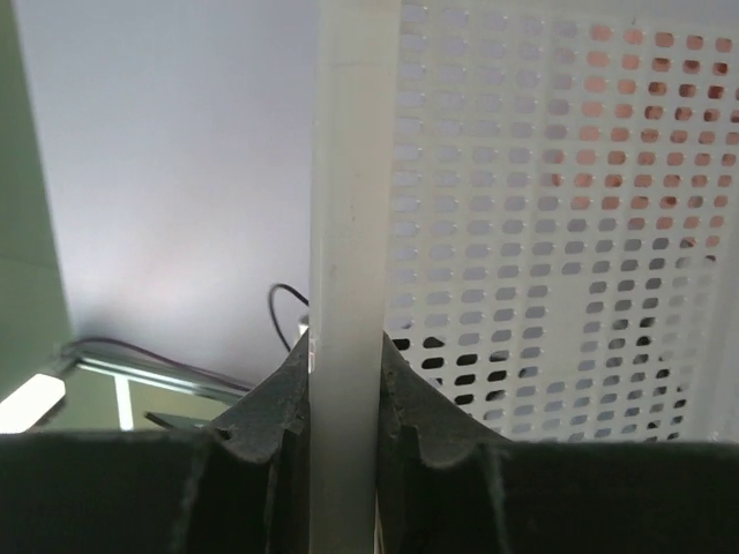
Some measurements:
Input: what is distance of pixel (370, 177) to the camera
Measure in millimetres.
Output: 82
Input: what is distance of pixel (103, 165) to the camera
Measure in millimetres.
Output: 750
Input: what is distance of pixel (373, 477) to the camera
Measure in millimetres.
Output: 100
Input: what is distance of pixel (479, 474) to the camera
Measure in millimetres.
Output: 37
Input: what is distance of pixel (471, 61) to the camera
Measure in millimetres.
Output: 171
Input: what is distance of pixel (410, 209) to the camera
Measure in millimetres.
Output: 177
